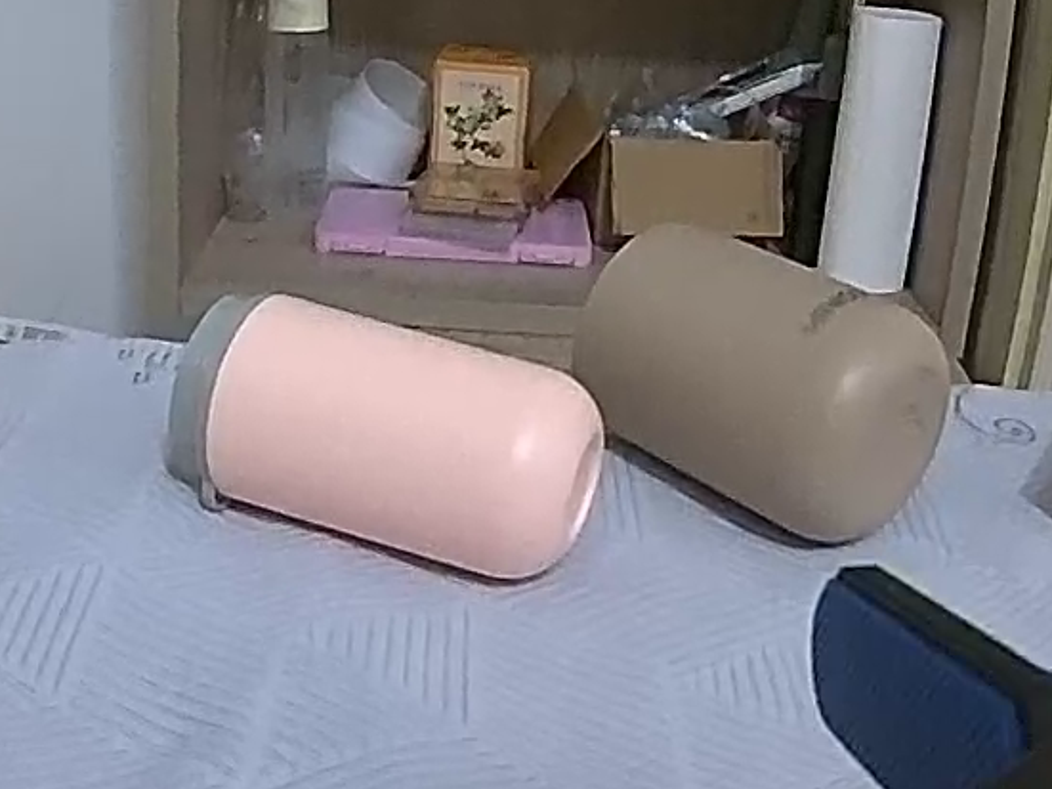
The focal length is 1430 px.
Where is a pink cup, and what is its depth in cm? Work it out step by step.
Pixel: (436, 449)
Opposite edges: (175, 378), (594, 492)
Apparent size = sqrt((594 - 175)^2 + (492 - 378)^2) = 434 px
True size ≈ 12.3 cm
Distance = focal length * true size / apparent size = 1430 * 12.3 / 434 = 40.5 cm
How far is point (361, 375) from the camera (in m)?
0.397
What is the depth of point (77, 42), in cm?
118.0
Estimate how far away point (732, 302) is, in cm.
42.2
